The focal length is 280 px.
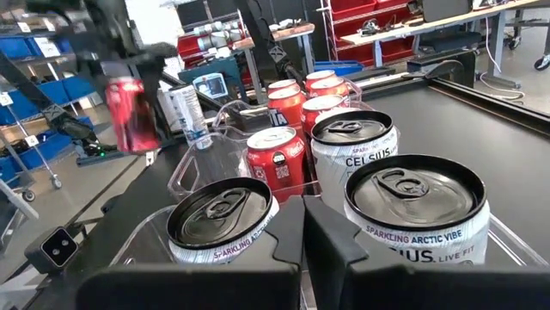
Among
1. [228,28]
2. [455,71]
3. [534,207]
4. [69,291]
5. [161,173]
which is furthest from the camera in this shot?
[228,28]

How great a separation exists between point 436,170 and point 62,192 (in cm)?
382.4

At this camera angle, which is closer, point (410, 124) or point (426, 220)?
point (426, 220)

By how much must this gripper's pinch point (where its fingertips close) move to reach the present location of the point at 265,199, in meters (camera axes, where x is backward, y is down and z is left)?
(-0.031, 0.003, 0.016)

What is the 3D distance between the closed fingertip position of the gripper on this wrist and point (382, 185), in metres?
0.04

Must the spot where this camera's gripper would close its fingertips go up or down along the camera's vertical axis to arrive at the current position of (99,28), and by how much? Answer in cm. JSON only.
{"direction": "up", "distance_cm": 21.0}

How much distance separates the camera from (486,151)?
0.41 meters

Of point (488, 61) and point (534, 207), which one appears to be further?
point (488, 61)

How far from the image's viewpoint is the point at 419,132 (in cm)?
51.6

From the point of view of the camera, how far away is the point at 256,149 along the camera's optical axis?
11.25 inches

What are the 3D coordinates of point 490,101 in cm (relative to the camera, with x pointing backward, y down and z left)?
(-53.2, -10.7, -41.4)

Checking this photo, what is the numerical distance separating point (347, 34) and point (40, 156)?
4.19m

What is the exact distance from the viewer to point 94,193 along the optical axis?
9.244 ft

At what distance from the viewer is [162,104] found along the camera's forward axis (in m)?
0.77

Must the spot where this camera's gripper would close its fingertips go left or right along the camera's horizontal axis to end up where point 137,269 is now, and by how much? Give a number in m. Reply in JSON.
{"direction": "left", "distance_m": 0.028}

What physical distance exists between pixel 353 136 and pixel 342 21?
387.2 centimetres

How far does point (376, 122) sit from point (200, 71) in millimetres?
3332

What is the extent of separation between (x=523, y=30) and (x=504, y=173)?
5.11m

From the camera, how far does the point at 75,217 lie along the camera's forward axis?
7.663ft

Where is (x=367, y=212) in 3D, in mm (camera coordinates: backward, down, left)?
(-114, 23, -37)

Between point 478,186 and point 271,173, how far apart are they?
19.3 cm

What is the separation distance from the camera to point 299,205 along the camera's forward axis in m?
0.09

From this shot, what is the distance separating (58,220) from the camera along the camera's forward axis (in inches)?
96.73

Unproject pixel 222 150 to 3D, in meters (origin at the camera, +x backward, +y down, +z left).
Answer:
(-0.436, -0.009, 0.086)

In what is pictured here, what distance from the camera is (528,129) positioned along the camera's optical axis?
439mm

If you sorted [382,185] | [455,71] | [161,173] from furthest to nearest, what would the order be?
[455,71], [161,173], [382,185]

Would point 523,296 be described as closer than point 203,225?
Yes
